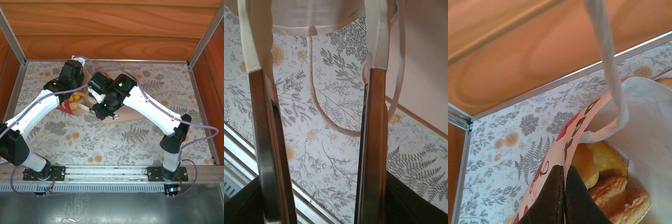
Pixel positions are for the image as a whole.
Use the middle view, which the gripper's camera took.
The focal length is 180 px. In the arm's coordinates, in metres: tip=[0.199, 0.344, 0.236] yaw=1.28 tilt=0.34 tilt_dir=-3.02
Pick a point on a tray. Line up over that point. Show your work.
Tray: pixel (436, 60)
Going straight down, the gripper lands at: (340, 111)
Gap right in the image: about 0.146 m
Gap up in the image: about 0.079 m
Image right, in the arm's axes = (cos(yaw), sin(yaw)) = (cos(1.28), sin(1.28)) = (0.287, 0.958)
Image up, in the arm's axes = (-sin(yaw), cos(yaw)) = (-0.958, 0.287)
Move = gap right * image right + gap up * image up = 0.146 * (0.287, 0.958) + 0.079 * (-0.958, 0.287) = (-0.034, 0.163) m
New position = tip + move = (0.199, 0.344) + (-0.034, 0.163) = (0.165, 0.507) m
Length of the move = sqrt((-0.034)^2 + 0.163^2) = 0.167 m
Lined up already (within 0.02 m)? 0.167 >= 0.02, so no
